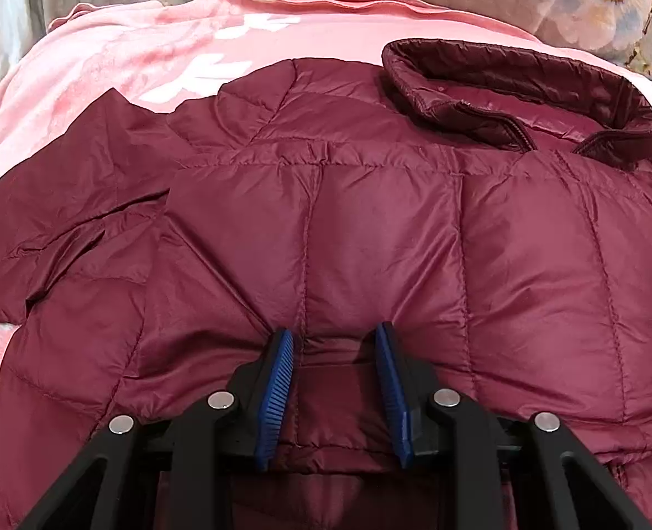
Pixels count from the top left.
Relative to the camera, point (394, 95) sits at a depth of 8.5 in.
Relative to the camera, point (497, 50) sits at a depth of 7.8 in.
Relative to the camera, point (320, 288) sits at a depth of 4.6 in.
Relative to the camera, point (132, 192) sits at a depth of 6.6 in.
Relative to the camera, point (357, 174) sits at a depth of 5.3 in.
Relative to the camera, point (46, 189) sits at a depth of 7.1 in.
